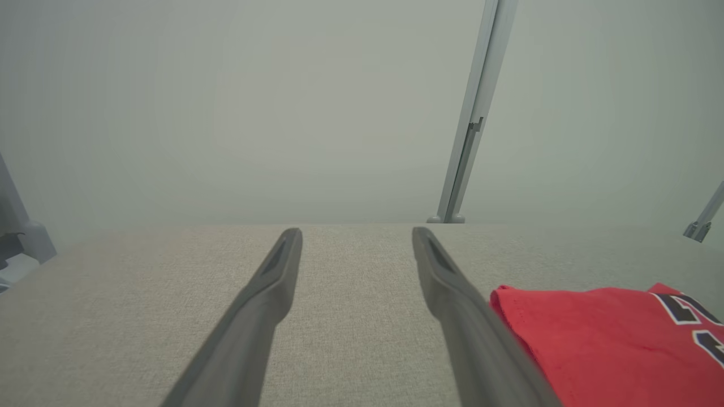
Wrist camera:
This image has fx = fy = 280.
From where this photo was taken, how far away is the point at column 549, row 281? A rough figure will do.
32 cm.
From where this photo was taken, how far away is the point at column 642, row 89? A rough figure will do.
71 cm.
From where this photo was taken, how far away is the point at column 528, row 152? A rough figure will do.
75 cm.
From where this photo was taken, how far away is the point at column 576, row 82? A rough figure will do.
68 cm.
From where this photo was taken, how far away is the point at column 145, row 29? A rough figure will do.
49 cm.
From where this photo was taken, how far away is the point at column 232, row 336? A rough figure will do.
6 cm.
